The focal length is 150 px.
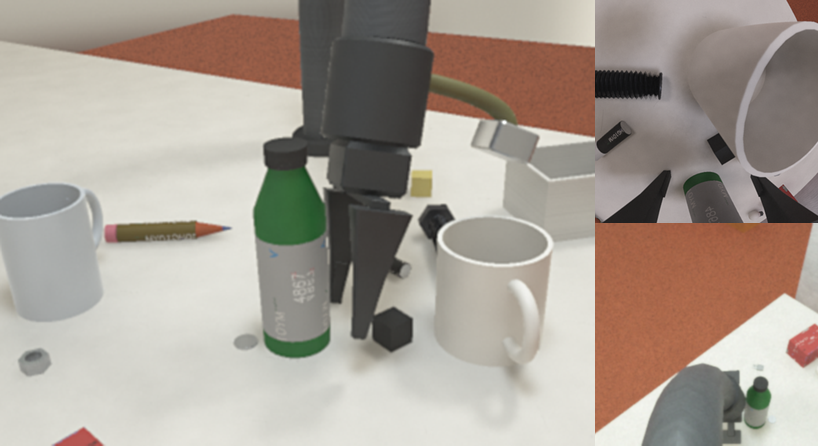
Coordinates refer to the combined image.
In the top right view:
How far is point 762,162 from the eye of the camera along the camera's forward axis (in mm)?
76

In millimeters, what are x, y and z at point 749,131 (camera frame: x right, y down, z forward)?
(32, 15, 110)

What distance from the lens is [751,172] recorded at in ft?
0.202

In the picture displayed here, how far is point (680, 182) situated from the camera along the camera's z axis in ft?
0.546

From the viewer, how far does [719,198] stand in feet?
0.446

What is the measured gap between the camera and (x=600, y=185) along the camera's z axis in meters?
0.134

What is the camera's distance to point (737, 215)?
12.2 centimetres

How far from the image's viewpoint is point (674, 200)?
18.1cm

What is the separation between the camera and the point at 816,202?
0.352m

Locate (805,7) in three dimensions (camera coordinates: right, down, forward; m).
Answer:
(0.930, -0.963, 0.926)

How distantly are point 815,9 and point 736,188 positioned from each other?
173.6 centimetres

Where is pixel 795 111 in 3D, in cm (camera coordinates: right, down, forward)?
(6.8, 0.0, 10.0)

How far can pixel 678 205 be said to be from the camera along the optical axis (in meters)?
0.189

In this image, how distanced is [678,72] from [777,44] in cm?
8.7
